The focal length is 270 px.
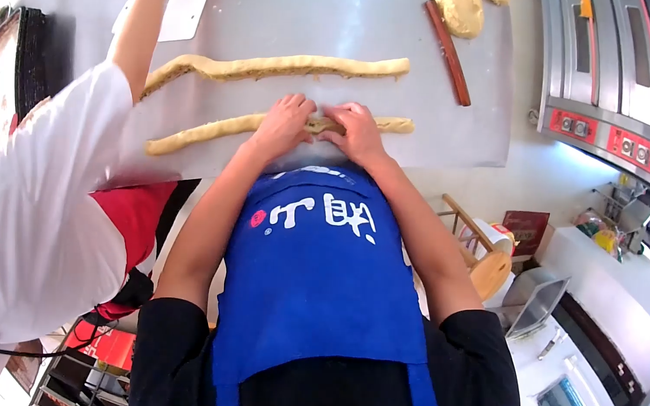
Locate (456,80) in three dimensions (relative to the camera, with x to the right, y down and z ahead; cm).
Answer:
(32.4, -29.8, 54.7)

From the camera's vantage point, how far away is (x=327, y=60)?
49.8 centimetres

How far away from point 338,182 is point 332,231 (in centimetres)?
14.1

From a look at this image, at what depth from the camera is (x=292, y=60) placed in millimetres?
485

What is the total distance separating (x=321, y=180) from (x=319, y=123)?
0.144m

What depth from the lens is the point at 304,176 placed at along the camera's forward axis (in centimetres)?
48.7

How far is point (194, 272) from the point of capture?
0.344 meters

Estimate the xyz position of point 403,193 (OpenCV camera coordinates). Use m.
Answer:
(0.141, -0.018, 0.467)

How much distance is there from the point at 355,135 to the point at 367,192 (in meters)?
0.107

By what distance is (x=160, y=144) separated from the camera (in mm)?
485

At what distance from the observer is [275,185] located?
0.481 meters

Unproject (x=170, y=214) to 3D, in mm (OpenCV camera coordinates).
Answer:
(-495, 35, 753)

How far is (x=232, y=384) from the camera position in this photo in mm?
179

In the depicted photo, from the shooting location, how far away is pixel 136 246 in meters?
0.470

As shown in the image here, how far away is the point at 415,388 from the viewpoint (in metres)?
0.179
